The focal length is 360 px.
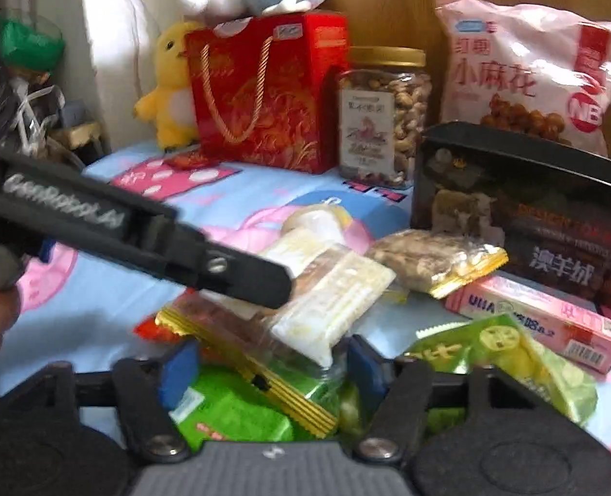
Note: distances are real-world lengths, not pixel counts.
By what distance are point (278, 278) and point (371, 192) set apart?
0.784ft

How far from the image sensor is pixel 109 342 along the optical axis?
18.2 cm

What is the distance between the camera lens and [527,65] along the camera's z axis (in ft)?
0.865

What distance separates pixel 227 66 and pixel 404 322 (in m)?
0.352

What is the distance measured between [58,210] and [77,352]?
13.3cm

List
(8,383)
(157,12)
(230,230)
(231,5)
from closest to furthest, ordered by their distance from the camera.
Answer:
(8,383), (230,230), (231,5), (157,12)

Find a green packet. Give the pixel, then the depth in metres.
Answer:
(232, 410), 0.128 metres

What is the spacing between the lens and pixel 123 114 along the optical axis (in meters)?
0.632

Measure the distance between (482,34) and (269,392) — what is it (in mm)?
364

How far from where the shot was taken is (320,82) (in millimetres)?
353

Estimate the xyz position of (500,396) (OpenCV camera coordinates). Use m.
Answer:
(0.050, 0.036, 0.075)

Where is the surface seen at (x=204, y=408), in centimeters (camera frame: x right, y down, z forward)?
(-3.9, 6.4, 13.0)

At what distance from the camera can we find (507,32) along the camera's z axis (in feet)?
0.874

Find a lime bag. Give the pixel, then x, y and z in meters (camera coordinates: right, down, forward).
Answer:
[503,357], at (0.078, 0.042, 0.121)

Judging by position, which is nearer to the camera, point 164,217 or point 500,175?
point 164,217

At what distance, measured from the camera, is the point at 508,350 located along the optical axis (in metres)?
0.122

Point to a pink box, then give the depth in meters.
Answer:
(537, 318), 0.156 meters

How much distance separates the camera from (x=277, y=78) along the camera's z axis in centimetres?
36.1

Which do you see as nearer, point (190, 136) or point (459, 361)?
point (459, 361)

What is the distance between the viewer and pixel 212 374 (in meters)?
0.142
